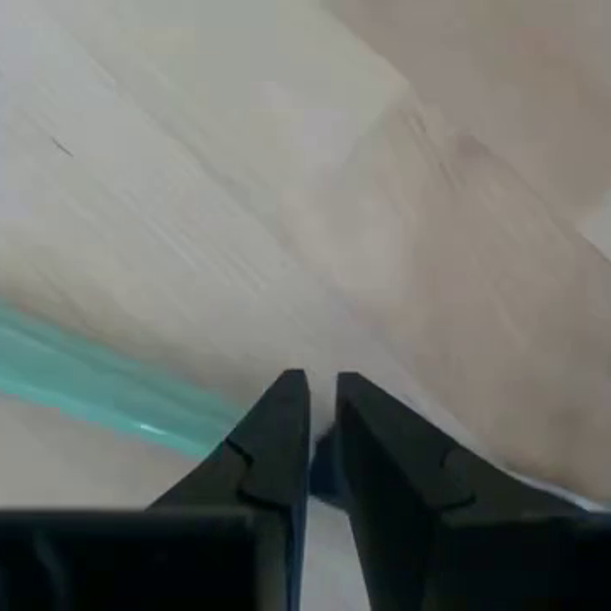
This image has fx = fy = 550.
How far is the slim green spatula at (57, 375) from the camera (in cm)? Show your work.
Physical span ≈ 1.8 cm
Opposite edges: (47, 405), (74, 332)
Span in pixels = √((74 − 47)² + (405 − 332)²) = 78 px
Distance from the camera = focal length × physical span ÷ span in pixels = 550 × 1.8 ÷ 78 = 12.7 cm
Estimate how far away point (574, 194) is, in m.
0.121
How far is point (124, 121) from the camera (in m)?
0.135
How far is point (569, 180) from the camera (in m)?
0.121
